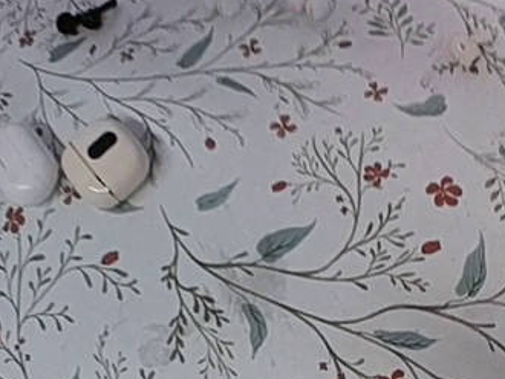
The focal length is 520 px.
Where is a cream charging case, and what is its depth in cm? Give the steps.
Location: (106, 162)
Edges: (77, 191), (133, 134)
Apparent span = sqrt((133 - 77)^2 + (191 - 134)^2) = 80 px
Physical span ≈ 4.4 cm
Depth = focal length * physical span / apparent span = 520 * 4.4 / 80 = 28.6 cm
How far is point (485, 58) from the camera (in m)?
0.24
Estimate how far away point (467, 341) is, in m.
0.21
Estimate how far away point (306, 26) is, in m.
0.29
